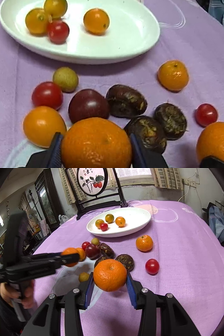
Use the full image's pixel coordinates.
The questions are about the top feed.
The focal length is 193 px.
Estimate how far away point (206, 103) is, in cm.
23.8
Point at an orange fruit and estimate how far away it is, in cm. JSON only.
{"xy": [43, 125], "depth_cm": 15.0}
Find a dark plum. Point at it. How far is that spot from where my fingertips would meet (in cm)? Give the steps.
Where the fingertips would meet: pixel (95, 137), depth ≈ 13.1 cm
Dark plum: pixel (88, 106), depth ≈ 16.7 cm
Forward = object depth - fingertip depth = 16.7 - 13.1 = 3.6 cm
Right of the fingertips ≈ -0.6 cm
Down from the fingertips ≈ -1.8 cm
Straight-line distance = √(forward² + right² + down²) = √(3.6² + (-0.6)² + (-1.8)²) = 4.1 cm
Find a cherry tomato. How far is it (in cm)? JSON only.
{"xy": [206, 114], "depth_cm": 20.6}
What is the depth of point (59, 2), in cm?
24.6
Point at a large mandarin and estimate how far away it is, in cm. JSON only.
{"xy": [96, 151], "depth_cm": 9.9}
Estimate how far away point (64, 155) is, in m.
0.106
